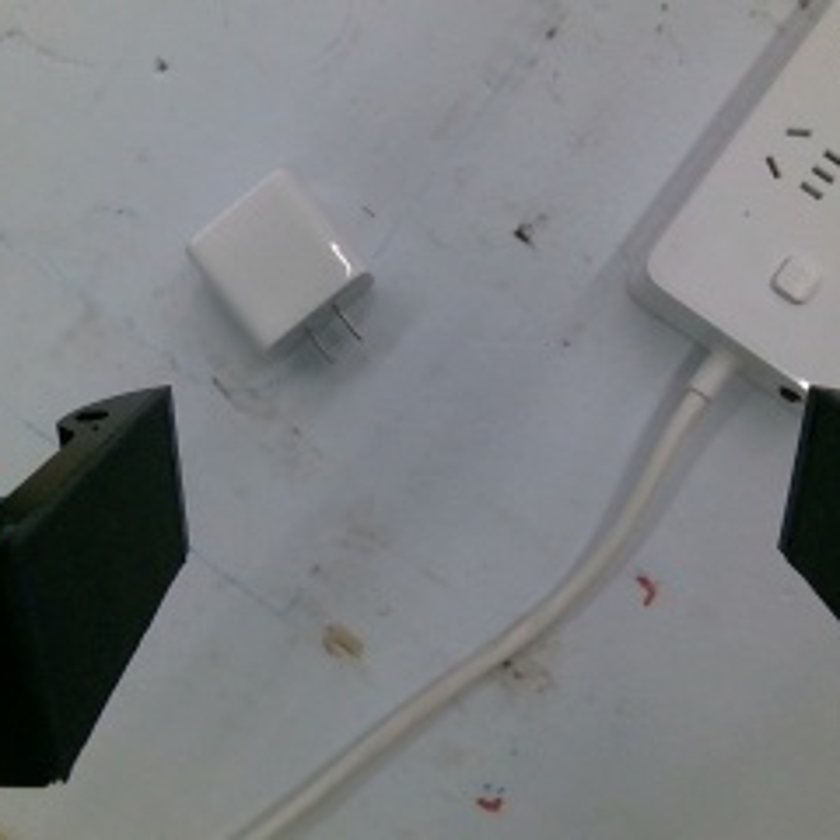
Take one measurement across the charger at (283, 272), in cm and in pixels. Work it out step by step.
Real span ≈ 5.1 cm
Edge pixels: (232, 203), (320, 321)
Apparent span = √((320 - 232)² + (321 - 203)²) = 147 px
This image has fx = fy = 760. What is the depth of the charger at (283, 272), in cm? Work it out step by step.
Depth = focal length · real span / apparent span = 760 · 5.1 / 147 = 26.4 cm
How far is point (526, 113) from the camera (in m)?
0.28
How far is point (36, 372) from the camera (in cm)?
29.1
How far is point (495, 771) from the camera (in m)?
0.27
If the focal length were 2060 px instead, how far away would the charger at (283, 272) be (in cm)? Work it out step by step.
Depth = focal length · real span / apparent span = 2060 · 5.1 / 147 = 71.5 cm
